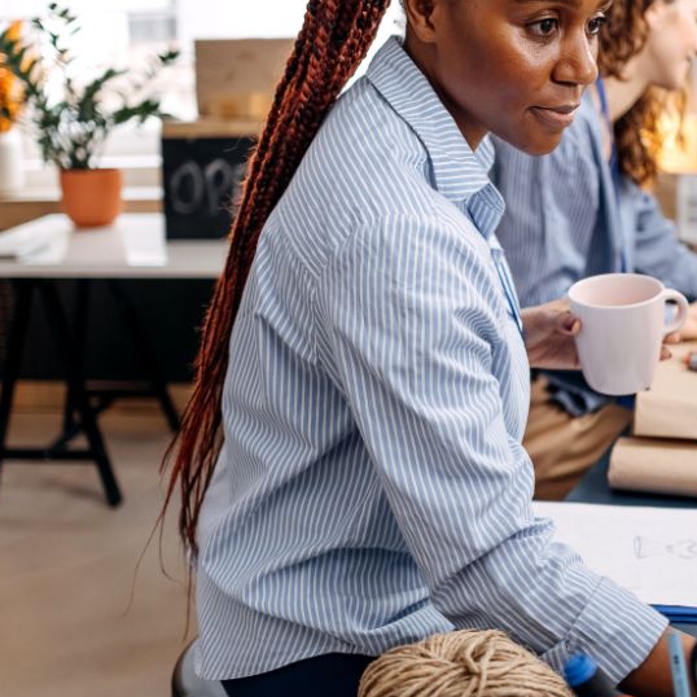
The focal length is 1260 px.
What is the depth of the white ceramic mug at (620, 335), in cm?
136.2
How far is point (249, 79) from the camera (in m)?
3.715
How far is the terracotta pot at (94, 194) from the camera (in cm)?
396.5
